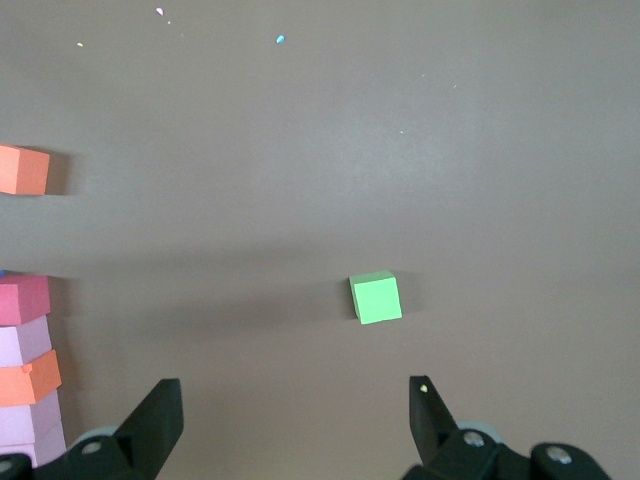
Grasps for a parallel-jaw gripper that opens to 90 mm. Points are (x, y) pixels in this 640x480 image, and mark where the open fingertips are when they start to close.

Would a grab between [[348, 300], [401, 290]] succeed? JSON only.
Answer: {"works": true}

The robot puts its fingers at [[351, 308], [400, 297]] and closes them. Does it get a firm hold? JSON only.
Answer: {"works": true}

